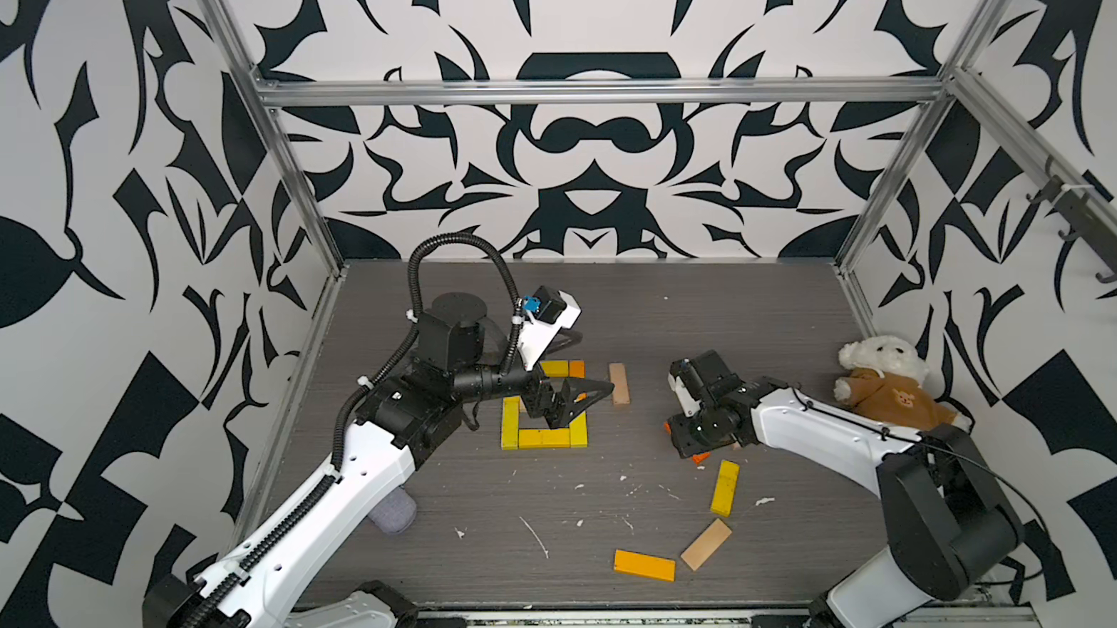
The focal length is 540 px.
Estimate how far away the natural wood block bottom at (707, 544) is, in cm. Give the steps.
Endpoints: (687, 564), (727, 525)
Real size ~ 8.9 cm
Size in the image = sqrt((727 - 687)**2 + (564 - 525)**2) = 56 px
Distance = focal length * real size / size in the image = 540 * 8.9 / 56 = 85.8 cm
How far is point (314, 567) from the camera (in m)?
0.45
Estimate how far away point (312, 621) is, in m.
0.53
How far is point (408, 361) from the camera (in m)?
0.56
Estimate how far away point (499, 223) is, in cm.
119.5
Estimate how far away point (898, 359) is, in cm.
95.2
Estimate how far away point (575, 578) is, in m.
0.82
